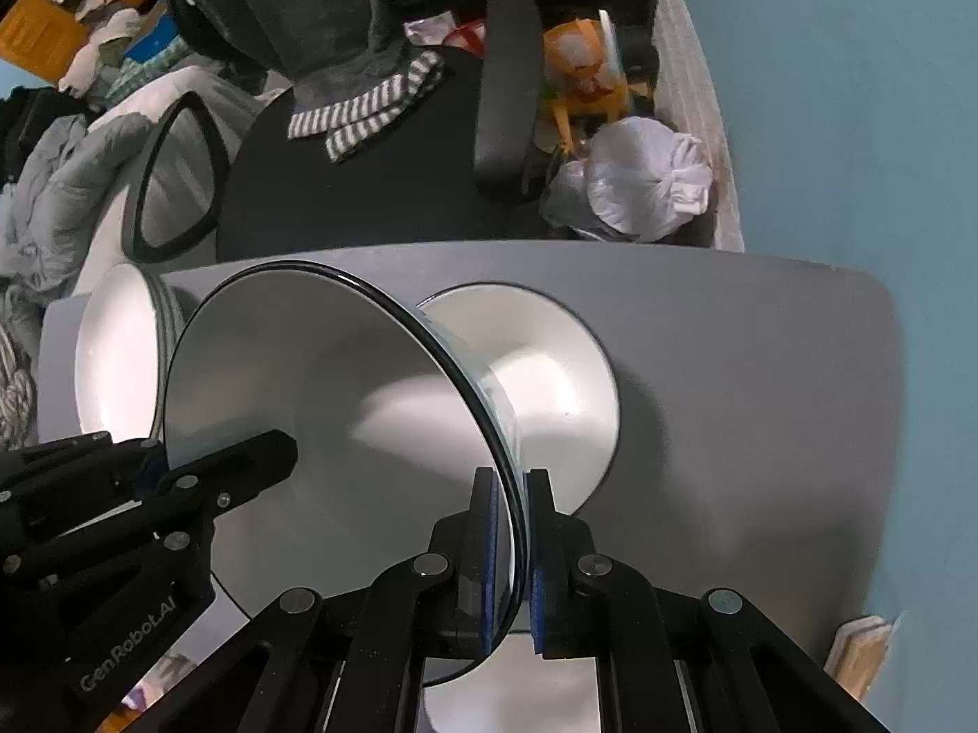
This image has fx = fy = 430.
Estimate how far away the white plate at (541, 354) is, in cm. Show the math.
True size ≈ 8.5 cm
Opposite edges: (482, 284), (605, 473)
Apparent size = √((605 − 482)² + (473 − 284)²) = 225 px
Depth = focal length × true size ÷ apparent size = 430 × 8.5 ÷ 225 = 16.2 cm
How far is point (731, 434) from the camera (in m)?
0.195
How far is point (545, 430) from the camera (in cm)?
17.7
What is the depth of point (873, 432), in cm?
17.7
